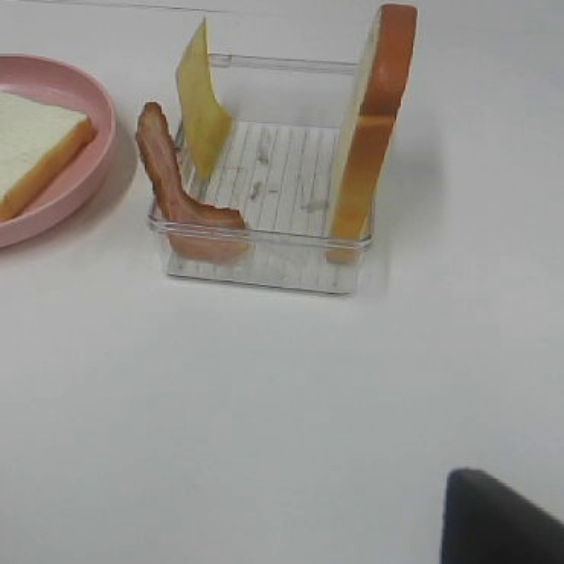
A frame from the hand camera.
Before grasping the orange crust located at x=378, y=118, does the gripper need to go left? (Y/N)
N.
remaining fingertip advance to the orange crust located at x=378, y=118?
About 0.319 meters.
